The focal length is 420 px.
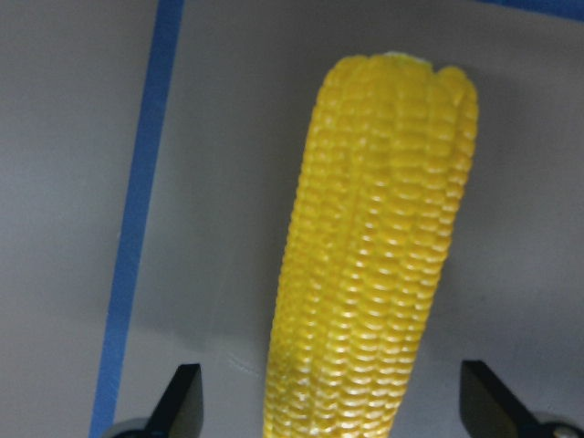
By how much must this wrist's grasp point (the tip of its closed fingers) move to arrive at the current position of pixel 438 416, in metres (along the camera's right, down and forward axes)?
(0.045, 0.021, 0.009)

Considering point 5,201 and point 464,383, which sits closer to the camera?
point 464,383

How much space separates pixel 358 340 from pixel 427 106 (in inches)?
2.65

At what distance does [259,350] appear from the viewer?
17.2 centimetres

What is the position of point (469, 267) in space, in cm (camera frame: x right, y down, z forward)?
(6.6, 1.9, 16.1)

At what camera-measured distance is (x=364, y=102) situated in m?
0.12

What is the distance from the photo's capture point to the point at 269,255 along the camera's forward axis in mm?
168

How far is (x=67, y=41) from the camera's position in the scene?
0.537ft

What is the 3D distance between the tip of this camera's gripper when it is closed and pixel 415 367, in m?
0.04

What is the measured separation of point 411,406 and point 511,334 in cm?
4.9

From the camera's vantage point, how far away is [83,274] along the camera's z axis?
17.4 centimetres

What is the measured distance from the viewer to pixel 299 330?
0.13 metres

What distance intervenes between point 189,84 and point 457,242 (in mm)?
119

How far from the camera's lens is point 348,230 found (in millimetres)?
118

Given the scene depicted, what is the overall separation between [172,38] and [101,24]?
28mm

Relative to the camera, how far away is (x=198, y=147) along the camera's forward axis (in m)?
0.17

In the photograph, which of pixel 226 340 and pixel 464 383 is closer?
pixel 464 383

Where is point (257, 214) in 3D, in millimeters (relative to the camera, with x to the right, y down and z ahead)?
(-15, -1, 166)

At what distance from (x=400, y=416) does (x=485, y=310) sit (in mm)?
55

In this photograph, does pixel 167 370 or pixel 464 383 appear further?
pixel 167 370

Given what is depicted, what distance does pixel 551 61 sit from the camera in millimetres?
151

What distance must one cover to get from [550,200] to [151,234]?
15.4cm

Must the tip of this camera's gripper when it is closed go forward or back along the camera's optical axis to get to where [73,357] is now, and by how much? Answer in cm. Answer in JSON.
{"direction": "forward", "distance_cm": 1.9}

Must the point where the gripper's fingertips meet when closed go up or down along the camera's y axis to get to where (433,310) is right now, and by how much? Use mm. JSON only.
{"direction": "up", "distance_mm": 22}

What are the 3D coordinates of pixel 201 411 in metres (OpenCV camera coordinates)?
(-0.033, 0.067, 0.145)
